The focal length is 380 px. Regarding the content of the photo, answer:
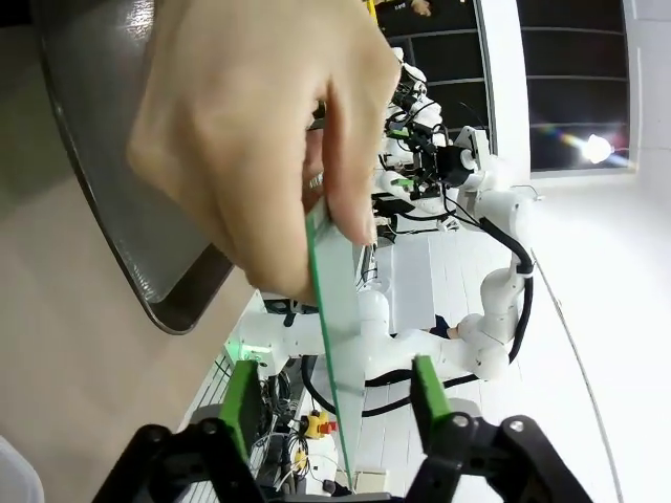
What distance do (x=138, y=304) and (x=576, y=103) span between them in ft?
21.191

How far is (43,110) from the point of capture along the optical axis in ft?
1.023

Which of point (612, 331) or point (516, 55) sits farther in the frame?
point (516, 55)

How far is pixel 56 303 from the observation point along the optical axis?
33.4cm

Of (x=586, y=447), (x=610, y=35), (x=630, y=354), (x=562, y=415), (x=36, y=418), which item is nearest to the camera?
(x=36, y=418)

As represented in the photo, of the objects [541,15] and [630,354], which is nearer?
[630,354]

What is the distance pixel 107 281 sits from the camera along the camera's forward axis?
1.367ft

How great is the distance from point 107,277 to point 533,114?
245.90 inches

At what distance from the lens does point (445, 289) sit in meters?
3.803

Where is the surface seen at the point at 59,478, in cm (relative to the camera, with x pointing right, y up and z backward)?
(-30.6, -24.6, -28.2)

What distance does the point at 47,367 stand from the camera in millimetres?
308

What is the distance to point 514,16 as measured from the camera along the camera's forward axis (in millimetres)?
4507

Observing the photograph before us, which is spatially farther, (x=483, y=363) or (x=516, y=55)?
(x=516, y=55)

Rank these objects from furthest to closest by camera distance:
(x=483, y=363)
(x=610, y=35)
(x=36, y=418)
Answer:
(x=610, y=35), (x=483, y=363), (x=36, y=418)

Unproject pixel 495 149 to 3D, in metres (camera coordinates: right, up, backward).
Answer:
(2.582, 1.729, -5.596)

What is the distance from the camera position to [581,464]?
1.847 m

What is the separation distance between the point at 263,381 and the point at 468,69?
5826 millimetres

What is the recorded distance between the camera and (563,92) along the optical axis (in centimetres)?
480.6

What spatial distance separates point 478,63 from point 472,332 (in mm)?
5649

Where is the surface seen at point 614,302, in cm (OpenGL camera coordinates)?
(268.9, -44.7, -293.1)

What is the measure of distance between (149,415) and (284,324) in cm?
52.5

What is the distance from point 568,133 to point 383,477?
18.520 feet

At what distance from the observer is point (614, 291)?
3035mm
